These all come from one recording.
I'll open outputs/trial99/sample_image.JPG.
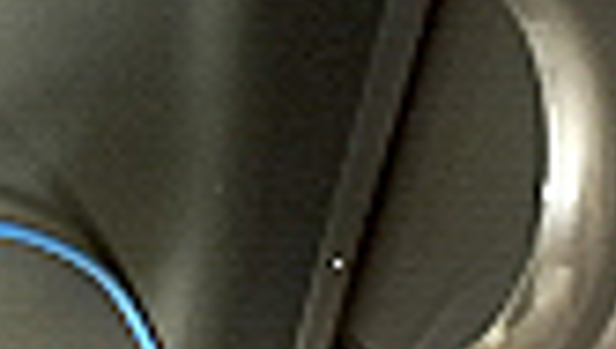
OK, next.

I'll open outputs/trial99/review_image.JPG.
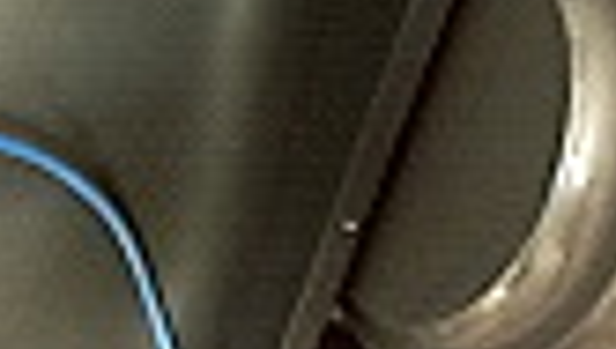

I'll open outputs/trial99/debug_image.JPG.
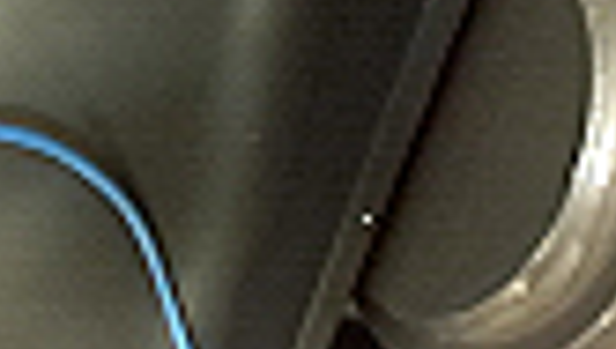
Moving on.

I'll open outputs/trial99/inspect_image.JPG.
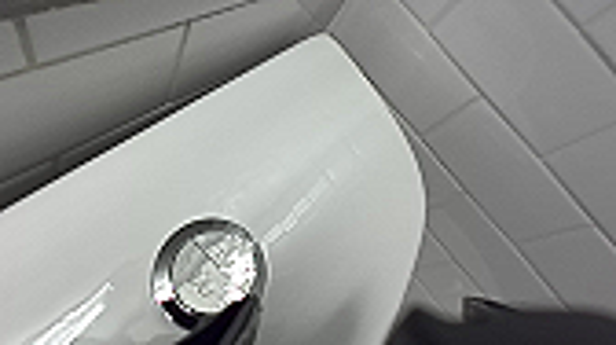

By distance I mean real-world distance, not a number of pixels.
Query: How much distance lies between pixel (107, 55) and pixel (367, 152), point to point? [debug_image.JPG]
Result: Around 7.2 centimeters
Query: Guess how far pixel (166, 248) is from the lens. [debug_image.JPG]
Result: Around 19.2 centimeters
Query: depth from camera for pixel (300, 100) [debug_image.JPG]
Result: Around 18.1 centimeters
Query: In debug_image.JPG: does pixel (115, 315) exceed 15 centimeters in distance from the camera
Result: Yep
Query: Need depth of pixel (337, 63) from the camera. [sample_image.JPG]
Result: Around 15.9 centimeters
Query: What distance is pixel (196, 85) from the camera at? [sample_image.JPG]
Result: Around 17.4 centimeters
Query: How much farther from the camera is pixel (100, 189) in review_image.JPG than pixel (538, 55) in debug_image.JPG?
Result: 3.1 centimeters
